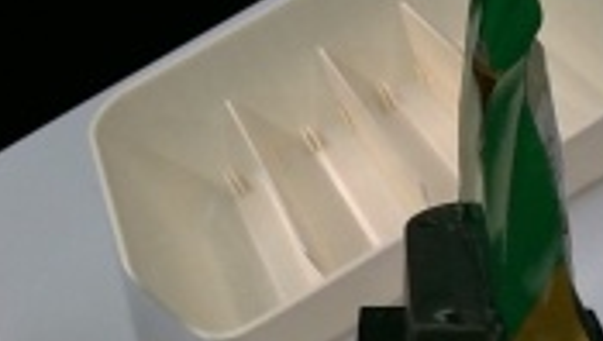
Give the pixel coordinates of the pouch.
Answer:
(515, 191)

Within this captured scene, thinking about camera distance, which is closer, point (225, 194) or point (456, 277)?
point (456, 277)

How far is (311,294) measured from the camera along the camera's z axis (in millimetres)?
310

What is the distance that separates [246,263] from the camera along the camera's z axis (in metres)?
0.407

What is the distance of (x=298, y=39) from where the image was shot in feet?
1.319

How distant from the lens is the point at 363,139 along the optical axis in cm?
42.6

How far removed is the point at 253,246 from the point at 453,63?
5.74 inches

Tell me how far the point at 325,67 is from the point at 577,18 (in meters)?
0.136

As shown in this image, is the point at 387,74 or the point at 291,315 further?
the point at 387,74

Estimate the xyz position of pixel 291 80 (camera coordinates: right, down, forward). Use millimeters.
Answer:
(-4, -49, 415)

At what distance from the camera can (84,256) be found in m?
0.466

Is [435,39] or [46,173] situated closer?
[435,39]

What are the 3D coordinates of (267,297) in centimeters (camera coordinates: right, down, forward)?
(-1.7, 6.5, 38.6)

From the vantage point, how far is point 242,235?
42.2cm

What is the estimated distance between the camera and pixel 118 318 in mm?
421

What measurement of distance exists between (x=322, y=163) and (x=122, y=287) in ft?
0.436

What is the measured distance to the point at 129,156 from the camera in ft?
1.286

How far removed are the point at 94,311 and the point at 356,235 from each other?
15.7 centimetres
